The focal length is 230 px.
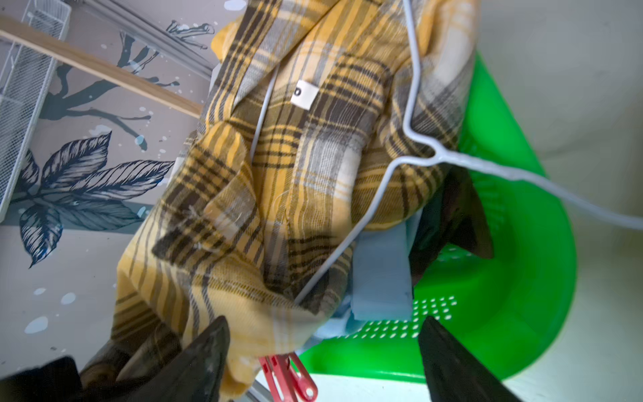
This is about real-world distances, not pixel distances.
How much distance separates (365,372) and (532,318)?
8.7 cm

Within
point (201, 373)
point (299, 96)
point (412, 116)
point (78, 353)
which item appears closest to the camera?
point (201, 373)

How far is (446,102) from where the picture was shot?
0.12 metres

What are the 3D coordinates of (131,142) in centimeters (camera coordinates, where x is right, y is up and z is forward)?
(-54.8, 14.8, 64.3)

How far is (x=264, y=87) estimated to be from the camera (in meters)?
0.17

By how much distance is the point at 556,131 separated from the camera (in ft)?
0.56

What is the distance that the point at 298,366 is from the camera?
0.463ft

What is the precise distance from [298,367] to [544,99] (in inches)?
10.20

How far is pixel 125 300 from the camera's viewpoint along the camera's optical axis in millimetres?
164

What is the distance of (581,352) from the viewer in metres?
0.14

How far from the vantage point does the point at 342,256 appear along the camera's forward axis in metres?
0.14

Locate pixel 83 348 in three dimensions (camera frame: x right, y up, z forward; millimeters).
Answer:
(-587, -342, 553)

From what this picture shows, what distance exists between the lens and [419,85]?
0.13 m

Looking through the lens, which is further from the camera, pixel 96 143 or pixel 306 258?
pixel 96 143

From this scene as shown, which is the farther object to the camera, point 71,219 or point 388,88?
point 71,219

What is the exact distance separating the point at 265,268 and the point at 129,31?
0.86m

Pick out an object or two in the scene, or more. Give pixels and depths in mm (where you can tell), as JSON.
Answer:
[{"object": "red clothespin", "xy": [288, 376], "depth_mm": 139}, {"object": "green basket", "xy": [504, 279]}, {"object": "light blue shirt", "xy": [379, 271], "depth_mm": 143}, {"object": "white wire hanger", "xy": [414, 139]}]

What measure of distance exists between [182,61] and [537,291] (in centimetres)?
96.2
